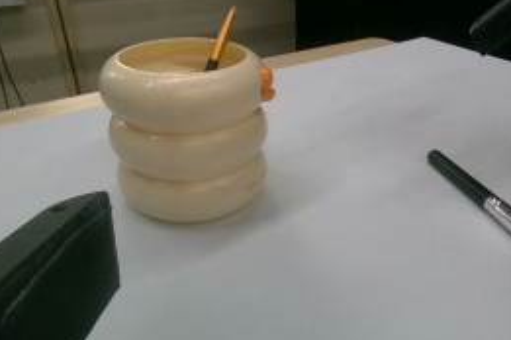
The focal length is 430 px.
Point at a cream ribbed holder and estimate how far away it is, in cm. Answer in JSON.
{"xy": [188, 124], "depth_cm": 23.4}
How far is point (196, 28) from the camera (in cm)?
166.2
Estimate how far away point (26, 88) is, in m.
1.35
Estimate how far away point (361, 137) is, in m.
0.39
